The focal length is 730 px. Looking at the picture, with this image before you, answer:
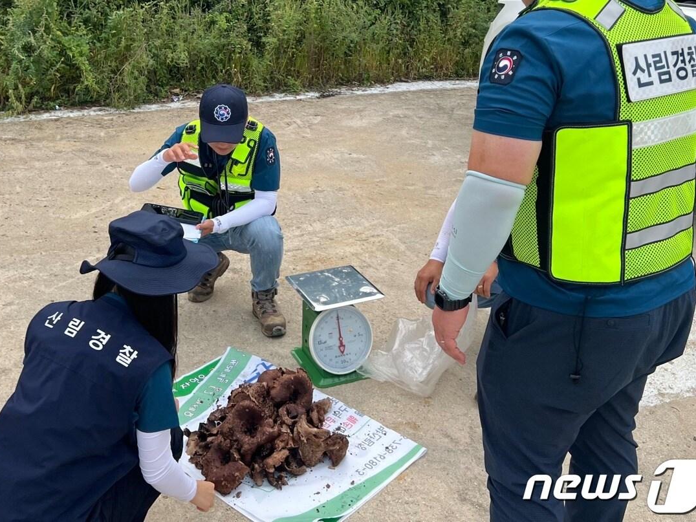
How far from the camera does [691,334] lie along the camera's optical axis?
3.66 metres

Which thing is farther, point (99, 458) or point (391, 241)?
point (391, 241)

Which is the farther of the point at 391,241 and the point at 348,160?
the point at 348,160

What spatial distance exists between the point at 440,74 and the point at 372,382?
244 inches

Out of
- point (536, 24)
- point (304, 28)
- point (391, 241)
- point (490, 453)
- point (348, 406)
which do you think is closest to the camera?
point (536, 24)

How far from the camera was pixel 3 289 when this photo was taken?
12.1 ft

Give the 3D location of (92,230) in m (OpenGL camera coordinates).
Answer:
(-1.53, 0.18, -4.35)

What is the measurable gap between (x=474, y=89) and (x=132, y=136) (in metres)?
4.08

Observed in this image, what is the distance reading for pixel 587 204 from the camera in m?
1.60

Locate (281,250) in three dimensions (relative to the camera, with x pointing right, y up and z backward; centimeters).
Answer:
(-32, 5, -349)

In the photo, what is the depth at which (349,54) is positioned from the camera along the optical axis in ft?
26.1

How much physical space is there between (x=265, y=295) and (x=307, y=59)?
4735 mm

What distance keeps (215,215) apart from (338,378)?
100 centimetres

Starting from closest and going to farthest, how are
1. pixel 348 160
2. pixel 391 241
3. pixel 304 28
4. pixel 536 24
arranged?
1. pixel 536 24
2. pixel 391 241
3. pixel 348 160
4. pixel 304 28

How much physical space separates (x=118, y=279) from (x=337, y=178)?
3808mm

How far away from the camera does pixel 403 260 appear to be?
14.1ft

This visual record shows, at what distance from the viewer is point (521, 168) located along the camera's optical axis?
5.00 ft

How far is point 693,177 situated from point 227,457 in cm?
174

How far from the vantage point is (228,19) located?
772cm

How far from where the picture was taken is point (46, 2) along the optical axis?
6.74m

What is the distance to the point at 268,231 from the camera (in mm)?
3420

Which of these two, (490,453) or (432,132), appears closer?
(490,453)

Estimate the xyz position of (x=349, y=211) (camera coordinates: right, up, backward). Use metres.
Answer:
(0.01, 0.33, -4.88)
